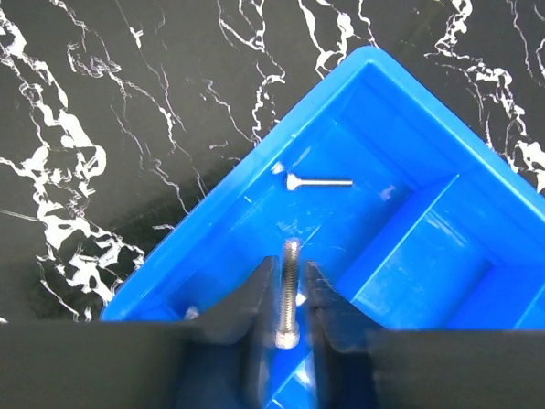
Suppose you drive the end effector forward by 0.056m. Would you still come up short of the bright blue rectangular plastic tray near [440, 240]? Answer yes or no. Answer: yes
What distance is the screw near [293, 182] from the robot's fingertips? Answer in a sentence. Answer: Distance from the claw tips to the screw near [293, 182] is estimated at 0.11m.
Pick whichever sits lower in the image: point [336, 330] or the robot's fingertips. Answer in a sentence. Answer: In the image, point [336, 330] appears lower than the robot's fingertips.
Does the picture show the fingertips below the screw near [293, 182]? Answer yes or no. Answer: Yes.
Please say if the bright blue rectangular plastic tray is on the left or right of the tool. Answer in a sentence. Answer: With respect to the fingers, the bright blue rectangular plastic tray is located on the right.
